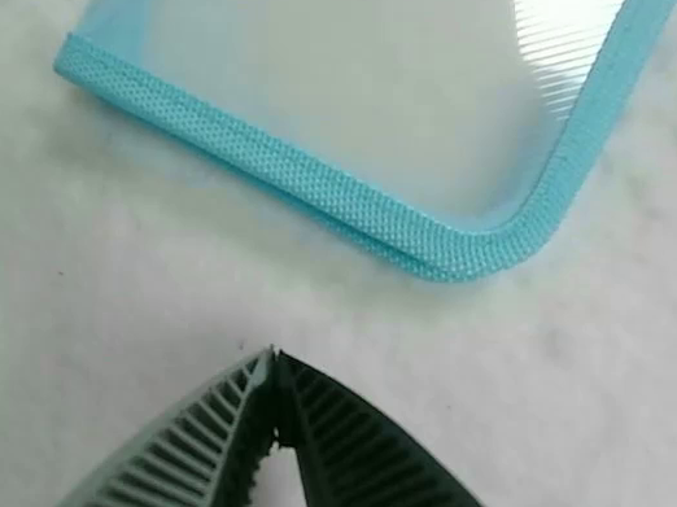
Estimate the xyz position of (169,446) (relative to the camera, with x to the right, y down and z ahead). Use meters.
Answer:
(-0.027, 0.031, 0.093)

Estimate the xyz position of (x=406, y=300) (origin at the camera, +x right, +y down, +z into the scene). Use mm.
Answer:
(17, 12, 145)

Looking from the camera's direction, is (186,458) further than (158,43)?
No

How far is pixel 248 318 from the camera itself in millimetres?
149

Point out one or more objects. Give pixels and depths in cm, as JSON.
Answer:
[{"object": "pouch", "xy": [323, 199], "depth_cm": 14.7}]

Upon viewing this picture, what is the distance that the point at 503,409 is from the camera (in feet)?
0.453

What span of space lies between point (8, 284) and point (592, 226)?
0.502 ft

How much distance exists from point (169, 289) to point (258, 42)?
0.073 m

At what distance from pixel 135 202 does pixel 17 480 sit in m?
0.078

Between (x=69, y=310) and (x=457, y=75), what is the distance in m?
0.121

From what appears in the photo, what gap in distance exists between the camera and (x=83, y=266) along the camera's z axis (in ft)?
0.514

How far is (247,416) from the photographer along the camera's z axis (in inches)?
4.11

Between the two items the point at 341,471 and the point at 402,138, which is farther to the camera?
the point at 402,138

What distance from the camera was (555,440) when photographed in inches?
5.34

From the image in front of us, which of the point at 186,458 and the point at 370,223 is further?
the point at 370,223

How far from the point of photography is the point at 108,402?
149 mm

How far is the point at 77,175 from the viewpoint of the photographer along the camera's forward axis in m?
0.162

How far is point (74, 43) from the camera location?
160 millimetres
